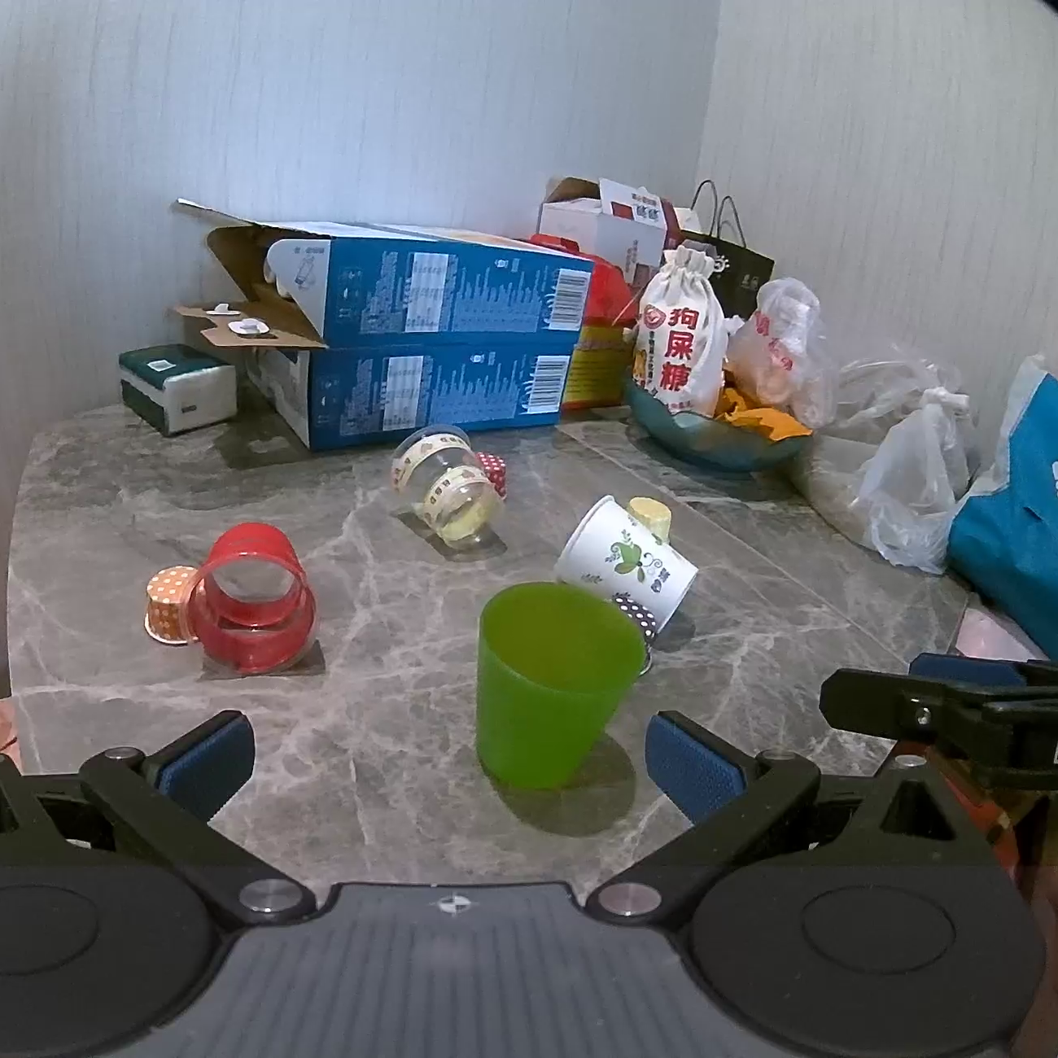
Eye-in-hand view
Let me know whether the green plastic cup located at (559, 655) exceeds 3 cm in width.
Yes
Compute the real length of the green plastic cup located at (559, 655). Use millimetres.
101 mm
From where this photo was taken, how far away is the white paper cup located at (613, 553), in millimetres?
385 mm
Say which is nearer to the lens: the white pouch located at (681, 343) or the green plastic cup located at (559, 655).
The green plastic cup
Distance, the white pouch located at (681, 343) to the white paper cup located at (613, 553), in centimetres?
34.7 cm
